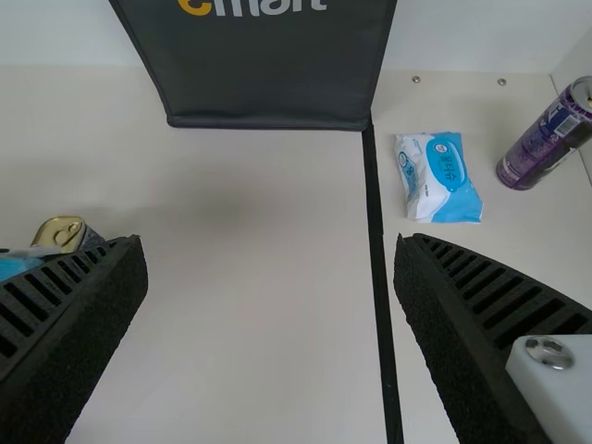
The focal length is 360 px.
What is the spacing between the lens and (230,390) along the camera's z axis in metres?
0.392

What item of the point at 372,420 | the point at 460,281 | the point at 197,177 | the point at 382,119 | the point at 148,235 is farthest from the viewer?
the point at 382,119

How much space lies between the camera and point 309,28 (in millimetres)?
400

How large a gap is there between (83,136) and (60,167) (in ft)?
0.192

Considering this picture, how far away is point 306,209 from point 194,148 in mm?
188

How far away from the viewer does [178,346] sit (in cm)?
41.0

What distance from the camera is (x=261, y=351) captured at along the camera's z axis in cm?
40.9

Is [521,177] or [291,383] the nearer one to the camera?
[291,383]

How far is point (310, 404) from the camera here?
0.387 m

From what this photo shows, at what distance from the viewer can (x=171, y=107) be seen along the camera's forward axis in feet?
1.697

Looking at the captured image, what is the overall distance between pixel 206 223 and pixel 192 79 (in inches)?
7.39

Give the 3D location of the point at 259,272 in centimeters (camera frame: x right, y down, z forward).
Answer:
(-4.6, 6.3, 44.8)

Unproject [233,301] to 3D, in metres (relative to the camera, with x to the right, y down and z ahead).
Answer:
(-0.075, 0.095, 0.433)

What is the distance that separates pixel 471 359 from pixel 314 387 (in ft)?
1.184

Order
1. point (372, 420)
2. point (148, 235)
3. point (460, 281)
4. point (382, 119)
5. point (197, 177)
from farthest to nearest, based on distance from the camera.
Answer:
point (382, 119)
point (197, 177)
point (148, 235)
point (372, 420)
point (460, 281)

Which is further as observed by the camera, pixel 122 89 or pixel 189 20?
pixel 122 89

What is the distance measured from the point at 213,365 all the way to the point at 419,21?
1.772ft

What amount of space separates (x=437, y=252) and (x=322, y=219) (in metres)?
0.379

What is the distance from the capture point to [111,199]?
0.488 m

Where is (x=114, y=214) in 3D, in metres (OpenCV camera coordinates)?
(-0.242, -0.010, 0.479)

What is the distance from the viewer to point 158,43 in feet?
1.375

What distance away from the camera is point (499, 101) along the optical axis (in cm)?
57.3
